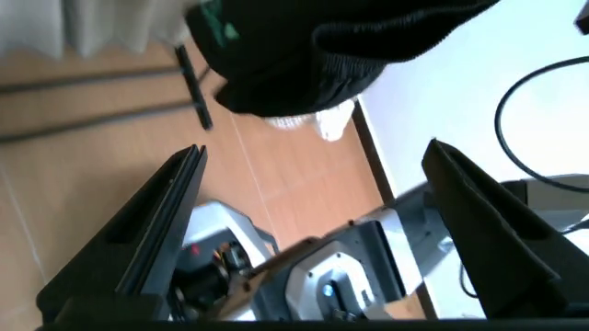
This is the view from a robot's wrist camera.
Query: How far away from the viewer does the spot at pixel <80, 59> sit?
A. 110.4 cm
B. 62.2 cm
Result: A
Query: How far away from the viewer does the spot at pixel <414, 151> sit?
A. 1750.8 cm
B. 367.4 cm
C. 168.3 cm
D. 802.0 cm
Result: C
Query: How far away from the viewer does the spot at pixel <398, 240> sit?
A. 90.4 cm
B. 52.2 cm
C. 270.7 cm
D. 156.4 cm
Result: B
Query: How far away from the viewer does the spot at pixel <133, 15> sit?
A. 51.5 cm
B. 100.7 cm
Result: B
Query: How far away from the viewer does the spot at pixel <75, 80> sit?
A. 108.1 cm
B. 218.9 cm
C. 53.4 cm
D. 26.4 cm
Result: A
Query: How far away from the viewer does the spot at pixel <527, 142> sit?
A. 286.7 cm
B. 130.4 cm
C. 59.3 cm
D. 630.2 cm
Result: B
